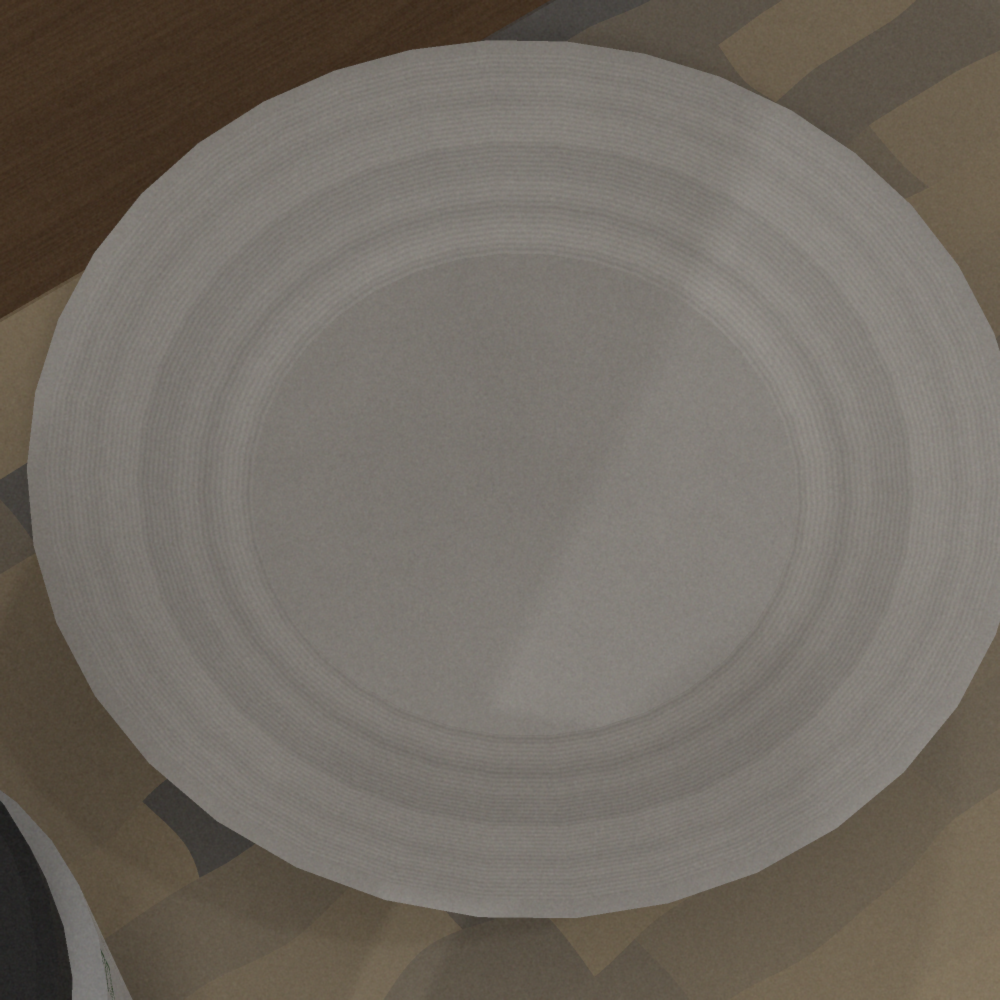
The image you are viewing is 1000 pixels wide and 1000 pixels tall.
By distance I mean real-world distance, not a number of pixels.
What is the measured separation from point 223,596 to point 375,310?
0.229ft

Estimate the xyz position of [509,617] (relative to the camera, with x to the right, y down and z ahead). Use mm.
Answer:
(2, 22, 428)

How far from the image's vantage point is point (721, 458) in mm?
445

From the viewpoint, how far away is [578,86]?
1.528 ft

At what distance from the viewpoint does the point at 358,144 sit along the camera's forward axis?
46.2 cm

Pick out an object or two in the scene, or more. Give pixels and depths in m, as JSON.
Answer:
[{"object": "plate", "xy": [522, 479], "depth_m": 0.442}]

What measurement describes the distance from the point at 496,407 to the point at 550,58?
0.074 metres

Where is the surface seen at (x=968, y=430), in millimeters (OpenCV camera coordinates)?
(87, -13, 431)

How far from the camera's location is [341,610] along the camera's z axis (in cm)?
42.8

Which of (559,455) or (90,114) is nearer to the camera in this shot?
(559,455)

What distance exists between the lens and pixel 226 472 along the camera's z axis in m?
0.439

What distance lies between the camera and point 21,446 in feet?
1.468

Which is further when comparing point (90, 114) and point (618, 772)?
point (90, 114)

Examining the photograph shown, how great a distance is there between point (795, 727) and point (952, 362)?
79 mm

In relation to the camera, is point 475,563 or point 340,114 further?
point 340,114

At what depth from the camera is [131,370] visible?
437 mm

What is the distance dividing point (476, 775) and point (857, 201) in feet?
0.451

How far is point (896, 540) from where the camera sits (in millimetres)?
428
